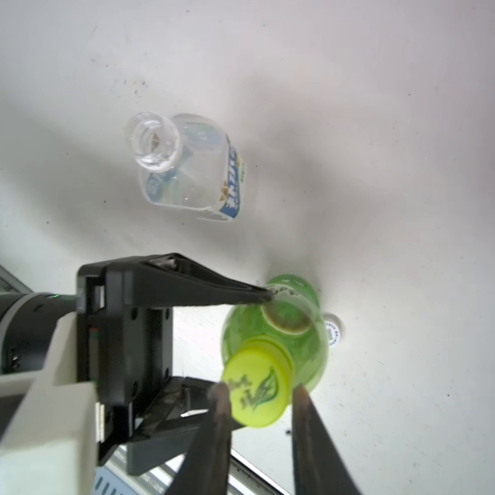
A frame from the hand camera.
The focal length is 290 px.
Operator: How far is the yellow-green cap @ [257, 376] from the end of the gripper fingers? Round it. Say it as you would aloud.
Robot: Two centimetres
